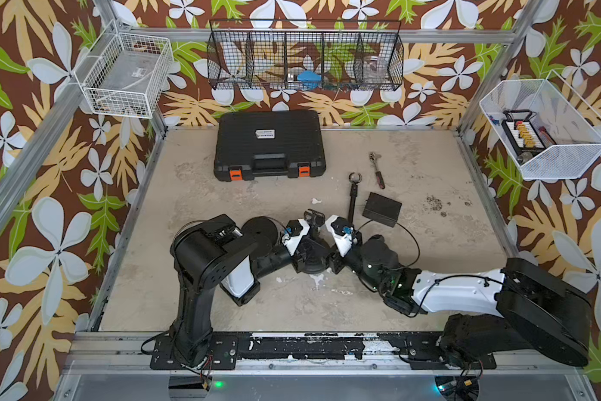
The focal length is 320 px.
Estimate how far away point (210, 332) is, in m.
0.666
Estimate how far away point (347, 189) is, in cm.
105.8
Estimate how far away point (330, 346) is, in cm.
77.2
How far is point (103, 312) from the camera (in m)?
0.819
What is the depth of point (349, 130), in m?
1.240
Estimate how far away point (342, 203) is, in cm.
101.9
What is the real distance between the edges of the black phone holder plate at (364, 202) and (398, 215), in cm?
10.5
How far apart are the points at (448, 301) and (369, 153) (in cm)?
64.8
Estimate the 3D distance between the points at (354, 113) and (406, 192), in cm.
36.9
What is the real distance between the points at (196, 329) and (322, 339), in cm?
32.8
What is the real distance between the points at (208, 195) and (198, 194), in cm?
3.5
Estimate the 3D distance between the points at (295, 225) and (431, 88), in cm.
73.8
